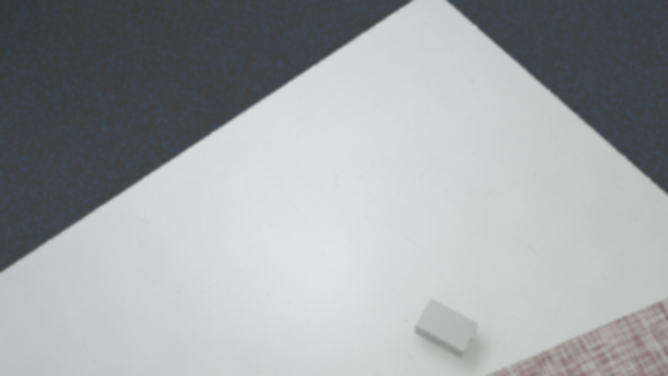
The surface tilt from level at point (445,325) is 1 deg.
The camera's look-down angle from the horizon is 62 deg.
